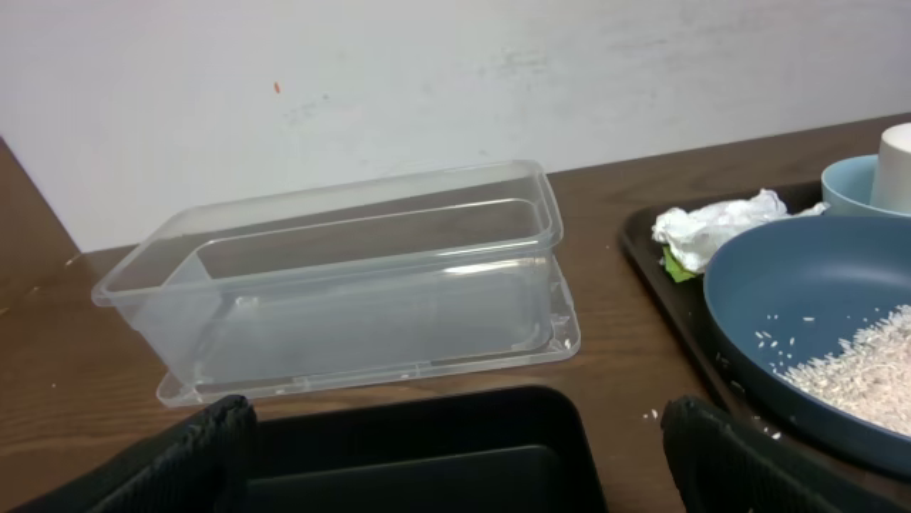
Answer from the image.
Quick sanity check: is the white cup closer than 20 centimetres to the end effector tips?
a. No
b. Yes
a.
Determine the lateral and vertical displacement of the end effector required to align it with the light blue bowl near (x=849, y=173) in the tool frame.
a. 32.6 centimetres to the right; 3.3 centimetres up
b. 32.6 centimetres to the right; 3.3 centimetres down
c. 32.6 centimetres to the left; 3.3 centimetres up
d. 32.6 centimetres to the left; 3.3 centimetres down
b.
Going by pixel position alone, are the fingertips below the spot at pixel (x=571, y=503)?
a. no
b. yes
a.
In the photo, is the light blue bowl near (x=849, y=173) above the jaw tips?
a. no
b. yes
b.
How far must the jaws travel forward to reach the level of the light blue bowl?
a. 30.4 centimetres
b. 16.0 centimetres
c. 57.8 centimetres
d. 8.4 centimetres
a.
